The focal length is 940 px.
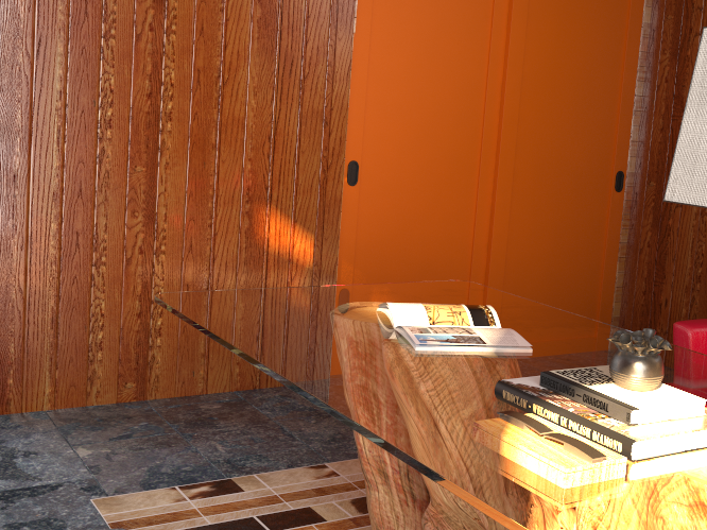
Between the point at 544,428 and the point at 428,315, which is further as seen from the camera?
the point at 428,315

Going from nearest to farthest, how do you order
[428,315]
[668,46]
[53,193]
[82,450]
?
1. [428,315]
2. [82,450]
3. [53,193]
4. [668,46]

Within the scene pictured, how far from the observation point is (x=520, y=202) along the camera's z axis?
461 centimetres

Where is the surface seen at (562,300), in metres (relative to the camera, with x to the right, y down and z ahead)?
(1.07, 0.18, 4.86)

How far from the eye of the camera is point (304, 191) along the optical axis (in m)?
3.95

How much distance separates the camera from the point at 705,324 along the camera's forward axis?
2.73 m

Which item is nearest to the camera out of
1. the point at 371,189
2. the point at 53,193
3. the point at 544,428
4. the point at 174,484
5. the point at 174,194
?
the point at 544,428

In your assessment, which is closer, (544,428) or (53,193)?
(544,428)

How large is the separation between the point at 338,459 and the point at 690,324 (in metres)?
1.27

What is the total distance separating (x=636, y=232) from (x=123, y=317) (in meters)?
2.74

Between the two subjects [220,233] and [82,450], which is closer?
[82,450]

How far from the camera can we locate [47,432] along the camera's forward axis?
334 centimetres

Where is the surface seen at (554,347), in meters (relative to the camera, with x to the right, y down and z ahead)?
(0.51, 0.21, 2.41)

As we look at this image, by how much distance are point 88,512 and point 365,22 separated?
2307 millimetres

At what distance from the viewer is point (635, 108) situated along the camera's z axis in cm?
488

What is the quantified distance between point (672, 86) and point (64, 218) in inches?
120

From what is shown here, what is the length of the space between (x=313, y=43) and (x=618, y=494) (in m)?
2.74

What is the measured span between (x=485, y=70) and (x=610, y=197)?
1.05 metres

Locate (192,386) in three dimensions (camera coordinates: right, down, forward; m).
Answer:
(-0.65, 0.49, 3.85)

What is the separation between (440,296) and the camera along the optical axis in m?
2.97

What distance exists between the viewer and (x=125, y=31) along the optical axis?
3.45 meters

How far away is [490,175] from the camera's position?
4502 millimetres

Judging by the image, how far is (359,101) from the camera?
4059 mm
